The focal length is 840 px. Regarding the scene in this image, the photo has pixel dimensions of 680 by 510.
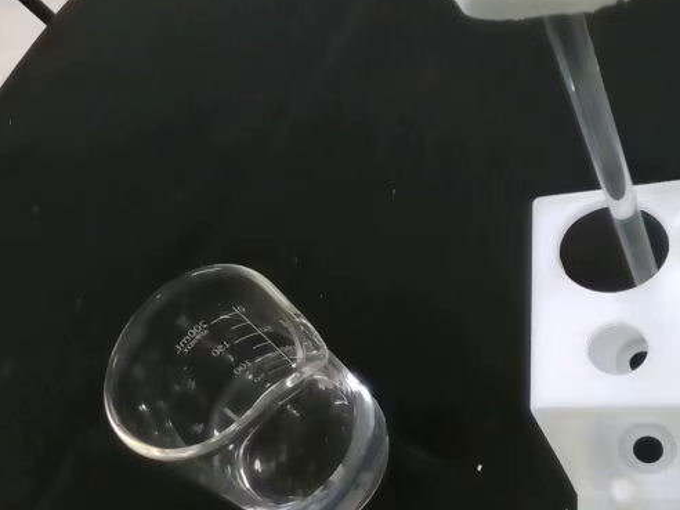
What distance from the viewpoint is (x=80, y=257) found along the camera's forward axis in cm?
46.6

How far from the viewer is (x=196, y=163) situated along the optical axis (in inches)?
18.49

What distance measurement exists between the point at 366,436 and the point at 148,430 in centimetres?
8.3

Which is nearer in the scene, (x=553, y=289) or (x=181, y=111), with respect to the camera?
(x=553, y=289)

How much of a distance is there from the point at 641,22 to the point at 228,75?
23.1 centimetres

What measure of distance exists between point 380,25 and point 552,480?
271 mm

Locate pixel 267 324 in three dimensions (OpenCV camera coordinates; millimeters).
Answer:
(-27, 26, 316)

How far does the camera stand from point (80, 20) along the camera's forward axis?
591 mm

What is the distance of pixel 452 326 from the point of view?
35.4 centimetres

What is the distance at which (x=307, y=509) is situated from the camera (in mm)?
304

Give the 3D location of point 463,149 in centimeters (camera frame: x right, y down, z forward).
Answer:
(5.9, -5.0, 40.2)

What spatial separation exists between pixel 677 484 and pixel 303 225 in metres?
0.206

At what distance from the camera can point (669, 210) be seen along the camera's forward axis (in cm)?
24.3

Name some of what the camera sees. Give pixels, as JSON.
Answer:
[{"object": "beaker", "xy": [241, 400]}, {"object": "rod", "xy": [600, 136]}]

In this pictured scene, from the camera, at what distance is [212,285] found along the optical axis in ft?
0.976

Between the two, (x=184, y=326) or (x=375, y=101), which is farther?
(x=375, y=101)

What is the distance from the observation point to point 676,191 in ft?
0.803

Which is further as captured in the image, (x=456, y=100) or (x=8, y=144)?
(x=8, y=144)
